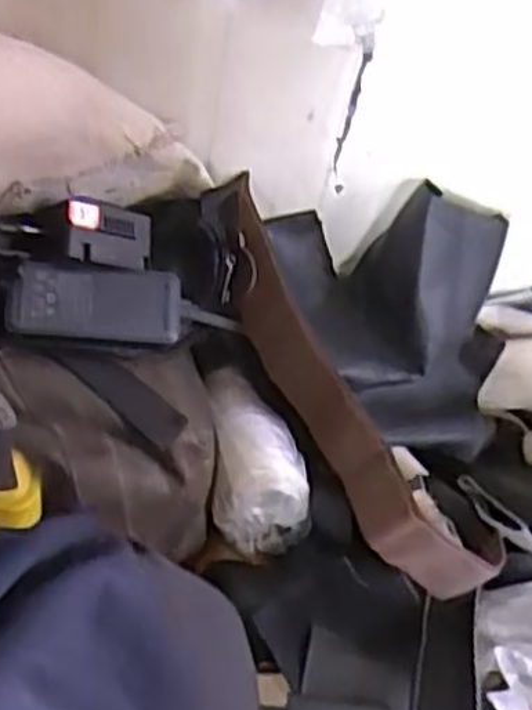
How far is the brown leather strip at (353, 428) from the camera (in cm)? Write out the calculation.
Edges: (224, 184), (490, 579)
Actual size ≈ 36.6 cm
Size in the image = √((490 - 224)² + (579 - 184)²) = 476 px
Focal length ≈ 890 px
Depth = focal length × actual size / size in the image = 890 × 36.6 / 476 = 68.4 cm
